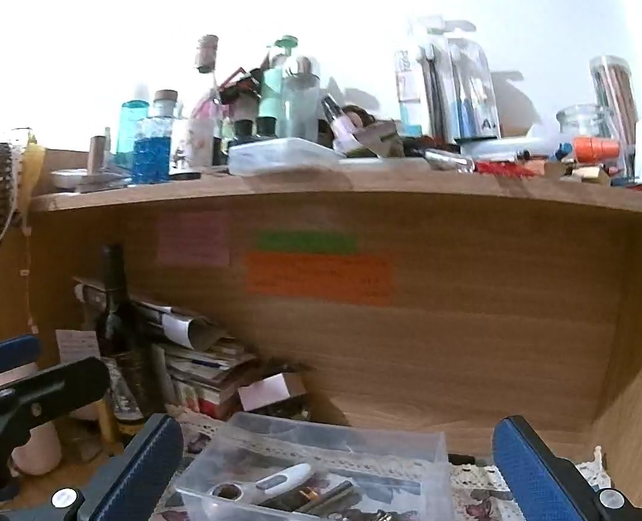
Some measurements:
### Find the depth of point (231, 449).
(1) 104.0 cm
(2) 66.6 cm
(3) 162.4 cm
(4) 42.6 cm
(4) 42.6 cm

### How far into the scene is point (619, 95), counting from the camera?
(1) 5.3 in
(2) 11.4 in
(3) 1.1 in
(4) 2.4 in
(2) 11.4 in

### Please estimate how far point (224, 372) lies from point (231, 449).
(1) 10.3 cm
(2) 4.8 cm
(1) 10.3 cm

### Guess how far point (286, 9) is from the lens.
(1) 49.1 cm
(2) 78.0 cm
(1) 49.1 cm

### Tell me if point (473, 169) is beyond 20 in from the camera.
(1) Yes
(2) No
(2) No

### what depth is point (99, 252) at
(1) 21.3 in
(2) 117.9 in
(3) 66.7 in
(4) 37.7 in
(1) 21.3 in

